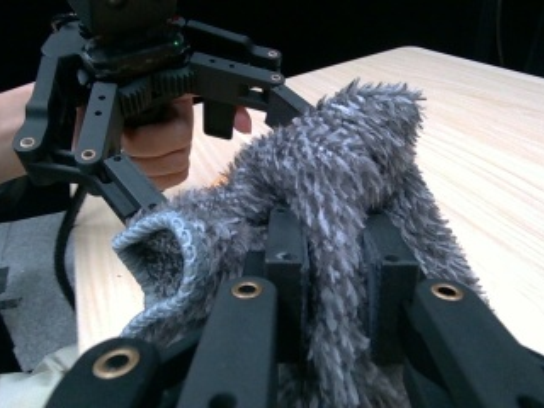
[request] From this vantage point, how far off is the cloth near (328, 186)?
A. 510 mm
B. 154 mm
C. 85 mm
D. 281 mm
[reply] C. 85 mm
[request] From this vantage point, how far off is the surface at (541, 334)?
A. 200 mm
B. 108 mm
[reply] A. 200 mm
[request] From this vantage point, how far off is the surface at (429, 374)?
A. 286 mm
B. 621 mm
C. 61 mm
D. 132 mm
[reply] C. 61 mm
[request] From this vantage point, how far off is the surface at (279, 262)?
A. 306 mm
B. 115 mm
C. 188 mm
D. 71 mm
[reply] D. 71 mm
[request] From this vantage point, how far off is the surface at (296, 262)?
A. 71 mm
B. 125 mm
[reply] A. 71 mm
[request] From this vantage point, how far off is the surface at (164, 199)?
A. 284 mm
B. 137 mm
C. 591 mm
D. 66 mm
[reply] B. 137 mm
